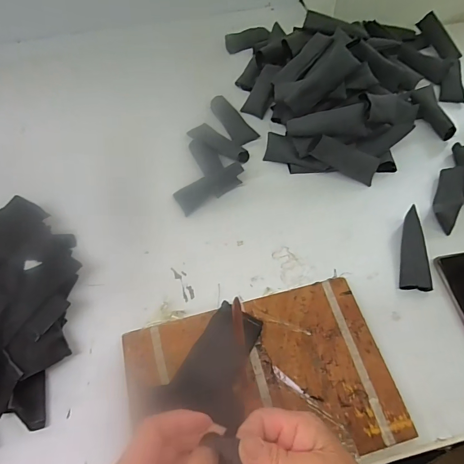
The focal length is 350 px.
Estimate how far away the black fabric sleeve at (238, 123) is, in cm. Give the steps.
Opposite edges: (211, 99), (250, 141)
Physical size: about 9.5 cm
Size in pixels = sqrt((250 - 211)^2 + (141 - 99)^2) = 57 px
Depth = focal length * physical size / size in pixels = 350 * 9.5 / 57 = 58.3 cm
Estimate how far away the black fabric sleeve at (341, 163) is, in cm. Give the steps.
Opposite edges: (315, 145), (374, 173)
Physical size: about 9.4 cm
Size in pixels = sqrt((374 - 315)^2 + (173 - 145)^2) = 65 px
Depth = focal length * physical size / size in pixels = 350 * 9.4 / 65 = 50.6 cm
